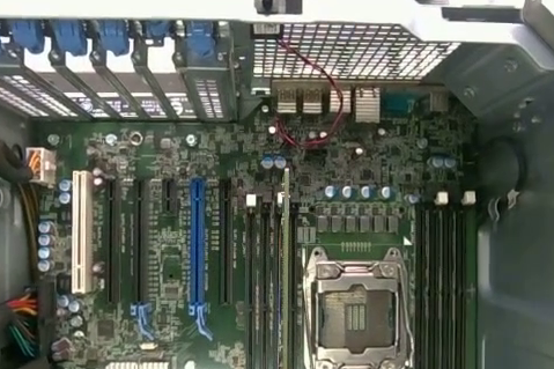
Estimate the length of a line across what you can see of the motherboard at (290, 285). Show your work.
Real span ≈ 30.5 cm
Edges: (57, 299), (475, 275)
Span in the image = √((475 − 57)² + (299 − 275)²) = 419 px
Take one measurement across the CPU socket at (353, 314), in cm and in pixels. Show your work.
Real span ≈ 7.5 cm
Edges: (305, 314), (407, 314)
Span in the image = 407 − 305 = 102 px
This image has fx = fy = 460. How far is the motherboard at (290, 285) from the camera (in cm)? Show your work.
Distance = focal length × real span / span in the image = 460 × 30.5 / 419 = 33.5 cm
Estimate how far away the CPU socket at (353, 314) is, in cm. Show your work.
Distance = focal length × real span / span in the image = 460 × 7.5 / 102 = 33.8 cm
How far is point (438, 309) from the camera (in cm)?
33.5
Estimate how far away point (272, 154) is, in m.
0.333
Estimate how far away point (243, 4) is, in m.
0.184
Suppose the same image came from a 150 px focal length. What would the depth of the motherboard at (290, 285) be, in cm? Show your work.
Distance = focal length × real span / span in the image = 150 × 30.5 / 419 = 10.9 cm
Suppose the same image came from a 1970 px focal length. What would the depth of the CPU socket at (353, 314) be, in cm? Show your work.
Distance = focal length × real span / span in the image = 1970 × 7.5 / 102 = 144.9 cm
